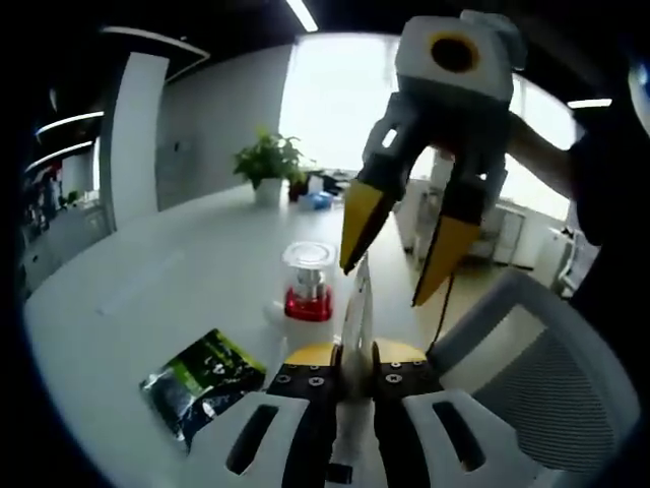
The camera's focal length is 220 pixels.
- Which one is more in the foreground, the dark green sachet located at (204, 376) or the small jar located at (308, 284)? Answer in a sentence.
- It looks like the small jar is nearer.
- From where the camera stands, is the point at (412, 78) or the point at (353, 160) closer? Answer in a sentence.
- The closer one is the point at (412, 78).
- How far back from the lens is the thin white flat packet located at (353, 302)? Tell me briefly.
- 4.6 inches, roughly.
